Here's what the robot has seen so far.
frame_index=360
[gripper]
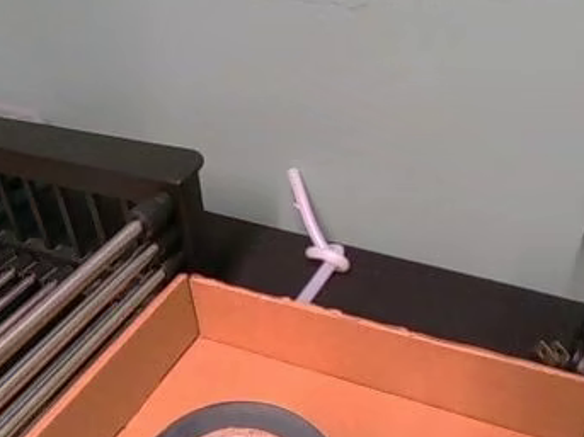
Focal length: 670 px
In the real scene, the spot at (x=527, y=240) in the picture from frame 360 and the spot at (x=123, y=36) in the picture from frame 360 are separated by 26.7cm, point to point.
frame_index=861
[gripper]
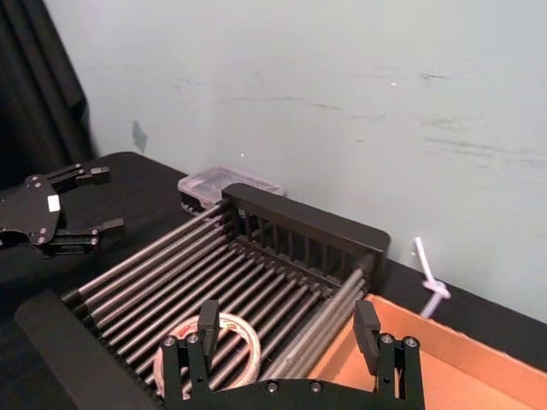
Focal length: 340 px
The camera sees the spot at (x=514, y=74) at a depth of 26.7cm.
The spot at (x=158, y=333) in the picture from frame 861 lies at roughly 33.0cm from the camera.
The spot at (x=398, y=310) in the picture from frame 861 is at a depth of 30.9cm.
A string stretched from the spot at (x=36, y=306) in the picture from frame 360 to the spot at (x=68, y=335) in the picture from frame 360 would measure 1.9cm.
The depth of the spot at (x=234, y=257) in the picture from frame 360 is 41.0cm.
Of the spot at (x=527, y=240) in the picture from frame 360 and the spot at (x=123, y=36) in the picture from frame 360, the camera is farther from the spot at (x=123, y=36) in the picture from frame 360.
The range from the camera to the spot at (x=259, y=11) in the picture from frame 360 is 36.4cm.
